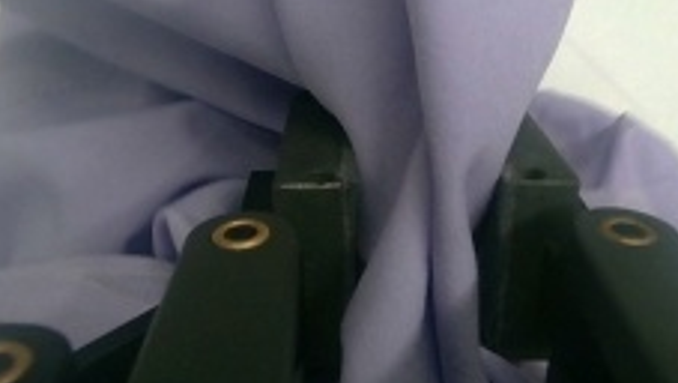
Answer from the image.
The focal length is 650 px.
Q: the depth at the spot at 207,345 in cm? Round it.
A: 6 cm.
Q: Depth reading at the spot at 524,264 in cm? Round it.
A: Its depth is about 9 cm.
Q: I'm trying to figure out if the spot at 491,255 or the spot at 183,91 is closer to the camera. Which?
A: The spot at 491,255, I think.
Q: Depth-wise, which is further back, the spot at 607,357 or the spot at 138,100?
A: The spot at 138,100 is more distant.
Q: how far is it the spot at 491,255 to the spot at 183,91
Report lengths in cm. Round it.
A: Just about 7 cm.
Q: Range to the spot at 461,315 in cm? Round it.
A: It's about 8 cm away.
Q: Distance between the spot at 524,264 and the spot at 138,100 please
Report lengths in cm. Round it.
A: It comes to 9 cm.
